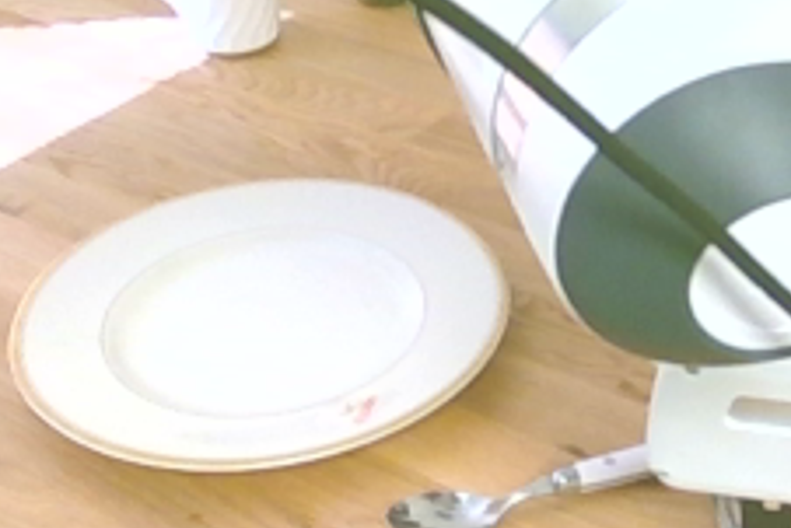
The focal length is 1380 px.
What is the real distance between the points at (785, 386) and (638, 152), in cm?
16.7
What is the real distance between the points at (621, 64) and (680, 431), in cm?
19.2
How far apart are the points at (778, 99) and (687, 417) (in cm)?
18.8
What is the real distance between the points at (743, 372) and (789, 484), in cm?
5.4
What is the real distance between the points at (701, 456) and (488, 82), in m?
0.177
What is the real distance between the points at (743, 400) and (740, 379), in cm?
1.3
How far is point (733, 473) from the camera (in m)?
0.469
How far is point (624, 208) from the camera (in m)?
0.289
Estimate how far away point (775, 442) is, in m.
0.453
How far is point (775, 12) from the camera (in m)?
0.285
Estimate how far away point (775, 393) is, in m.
0.440
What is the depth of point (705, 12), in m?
0.287
